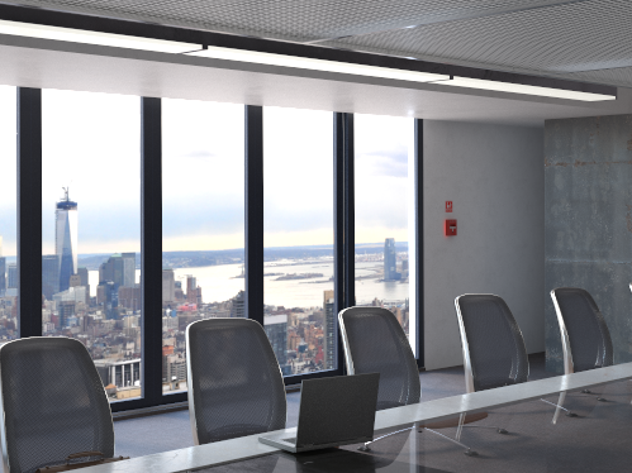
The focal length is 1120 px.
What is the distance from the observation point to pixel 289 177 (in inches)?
402

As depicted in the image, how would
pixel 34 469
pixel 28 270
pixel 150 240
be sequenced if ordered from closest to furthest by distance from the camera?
pixel 34 469 < pixel 28 270 < pixel 150 240

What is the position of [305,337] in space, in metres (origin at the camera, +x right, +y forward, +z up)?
(-0.10, 10.40, -0.93)

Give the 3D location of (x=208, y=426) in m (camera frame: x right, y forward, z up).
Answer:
(-0.47, 4.85, -0.82)

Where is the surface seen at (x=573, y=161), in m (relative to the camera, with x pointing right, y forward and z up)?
(2.53, 11.27, 0.75)

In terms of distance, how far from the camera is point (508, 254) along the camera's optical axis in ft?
41.2

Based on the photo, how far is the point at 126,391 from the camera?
8913 millimetres

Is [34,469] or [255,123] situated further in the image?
[255,123]

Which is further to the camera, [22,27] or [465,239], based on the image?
[465,239]

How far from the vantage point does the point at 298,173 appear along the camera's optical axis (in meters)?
10.3

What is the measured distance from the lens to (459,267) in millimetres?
11926

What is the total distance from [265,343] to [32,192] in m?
3.73

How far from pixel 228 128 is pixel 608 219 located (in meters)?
3.89

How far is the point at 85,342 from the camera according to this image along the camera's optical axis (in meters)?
8.62

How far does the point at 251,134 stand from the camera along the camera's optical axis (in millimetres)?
9841

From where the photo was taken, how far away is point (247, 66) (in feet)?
23.5

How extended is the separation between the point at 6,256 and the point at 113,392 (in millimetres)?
1466

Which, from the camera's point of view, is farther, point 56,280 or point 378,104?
point 378,104

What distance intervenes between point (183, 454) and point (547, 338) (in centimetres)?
788

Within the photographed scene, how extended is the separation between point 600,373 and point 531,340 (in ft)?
22.0

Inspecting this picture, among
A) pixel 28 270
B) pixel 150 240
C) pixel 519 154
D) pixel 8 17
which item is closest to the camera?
pixel 8 17

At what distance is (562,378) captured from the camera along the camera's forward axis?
6087 mm

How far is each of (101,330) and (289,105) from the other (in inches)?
99.4
